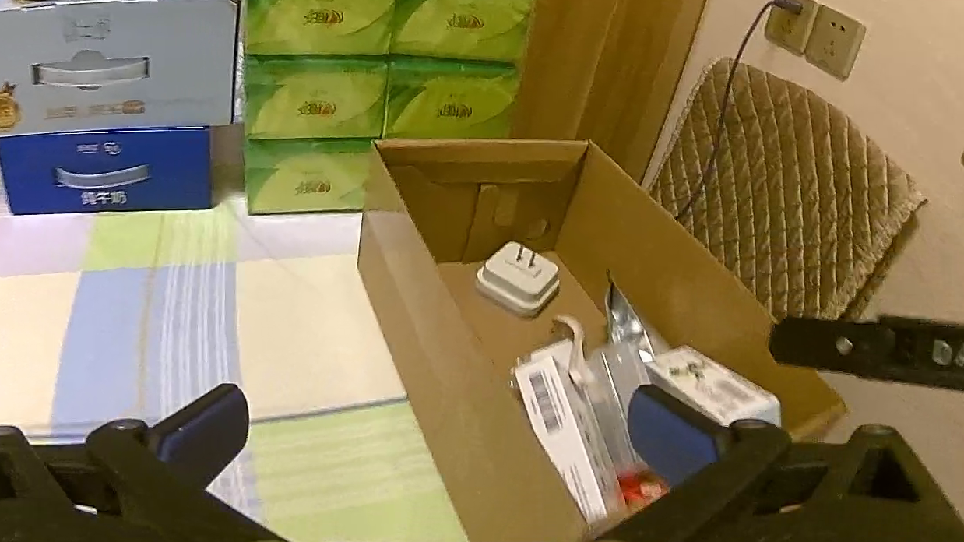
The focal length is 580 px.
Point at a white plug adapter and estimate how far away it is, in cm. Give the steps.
Location: (515, 276)
Endpoints: (488, 260), (550, 299)
Size in the image = sqrt((550 - 488)^2 + (299 - 260)^2) = 73 px
True size: about 6.5 cm
Depth = focal length * true size / size in the image = 580 * 6.5 / 73 = 51.6 cm
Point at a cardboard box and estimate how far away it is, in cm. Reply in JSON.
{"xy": [442, 203], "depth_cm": 50.0}
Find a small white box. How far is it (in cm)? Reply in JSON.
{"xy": [706, 385], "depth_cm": 31.8}
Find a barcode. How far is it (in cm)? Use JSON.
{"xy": [542, 392], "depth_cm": 32.4}
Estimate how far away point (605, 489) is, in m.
0.282
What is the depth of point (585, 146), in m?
0.517
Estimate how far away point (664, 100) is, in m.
0.966
